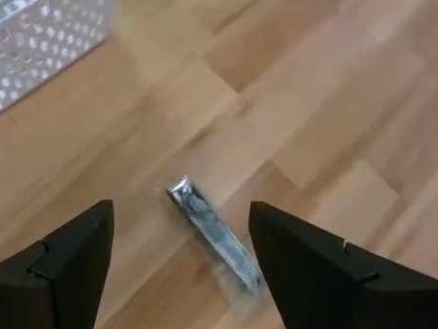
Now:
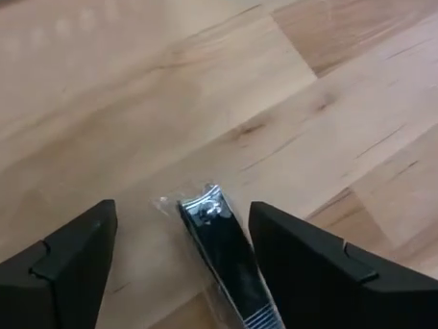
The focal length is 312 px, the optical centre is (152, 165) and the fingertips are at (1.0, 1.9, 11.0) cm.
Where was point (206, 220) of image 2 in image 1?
[183, 197]
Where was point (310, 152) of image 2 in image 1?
[240, 142]
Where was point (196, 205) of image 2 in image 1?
[176, 188]
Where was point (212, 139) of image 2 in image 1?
[180, 147]
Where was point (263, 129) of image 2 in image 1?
[209, 135]
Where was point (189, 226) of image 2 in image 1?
[175, 202]
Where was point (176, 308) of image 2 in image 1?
[174, 252]
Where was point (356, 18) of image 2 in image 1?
[257, 49]
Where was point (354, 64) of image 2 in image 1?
[261, 80]
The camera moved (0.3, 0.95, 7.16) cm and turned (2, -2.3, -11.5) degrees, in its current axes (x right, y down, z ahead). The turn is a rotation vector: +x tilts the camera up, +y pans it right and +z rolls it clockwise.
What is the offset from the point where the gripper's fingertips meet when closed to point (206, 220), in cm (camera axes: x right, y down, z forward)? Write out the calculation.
Match in image 1: (183, 197)
Lens distortion: small
Without the rotation = (183, 197) rotated by (-2, 2.3, 11.5) degrees = (188, 215)
Parallax in x = 188 - 206 = -18 px
Pixels from centre = 188 - 152 = 36 px
Depth = (focal length · move right - pixels from centre · move ahead) / parallax = (312 · 0.3 - 36 · 7.16) / (-18) = (93.6 - 257.76) / (-18) = -164.16 / (-18) = 9.1 cm
Right of the camera = (x - centre x) · depth / focal length = (206 - 152) · 9.1 / 312 = 1.6 cm
Down from the camera = (y - centre y) · depth / focal length = (220 - 165) · 9.1 / 312 = 1.6 cm
From the fingertips = (right, down, depth) - fingertips = (1.6, 1.6, 9.1) - (1.0, 1.9, 11.0) = (0.6, -0.3, -1.9) cm
Would the fingertips close on that exact spot? yes
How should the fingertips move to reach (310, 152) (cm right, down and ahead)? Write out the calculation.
Match in image 1: (240, 142)
Lens distortion: small
Without the rotation = (240, 142) rotated by (-2, 2.3, 11.5) degrees = (255, 172)
Parallax in x = 255 - 310 = -55 px
Pixels from centre = 255 - 152 = 103 px
Depth = (focal length · move right - pixels from centre · move ahead) / parallax = (312 · 0.3 - 103 · 7.16) / (-55) = (93.6 - 737.48) / (-55) = -643.88 / (-55) = 11.7 cm
Right of the camera = (x - centre x) · depth / focal length = (310 - 152) · 11.7 / 312 = 5.9 cm
Down from the camera = (y - centre y) · depth / focal length = (152 - 165) · 11.7 / 312 = -0.5 cm
From the fingertips = (right, down, depth) - fingertips = (5.9, -0.5, 11.7) - (1.0, 1.9, 11.0) = (4.9, -2.4, 0.7) cm
Would the fingertips close on that exact spot? no
